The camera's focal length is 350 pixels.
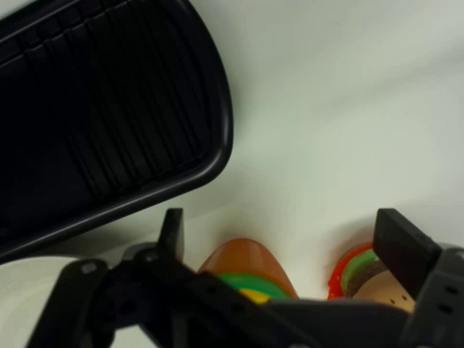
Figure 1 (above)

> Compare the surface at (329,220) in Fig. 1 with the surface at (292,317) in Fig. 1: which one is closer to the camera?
the surface at (292,317) in Fig. 1
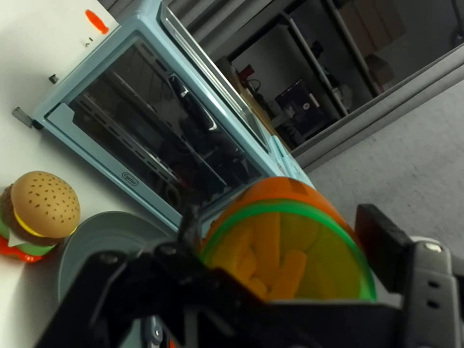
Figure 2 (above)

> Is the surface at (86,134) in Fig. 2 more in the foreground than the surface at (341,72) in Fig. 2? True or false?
true
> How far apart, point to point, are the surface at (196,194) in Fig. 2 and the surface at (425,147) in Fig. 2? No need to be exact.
0.94 metres
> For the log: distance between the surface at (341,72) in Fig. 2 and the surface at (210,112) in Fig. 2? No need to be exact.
2.42 metres
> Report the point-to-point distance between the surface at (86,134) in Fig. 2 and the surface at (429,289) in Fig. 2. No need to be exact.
0.39 metres
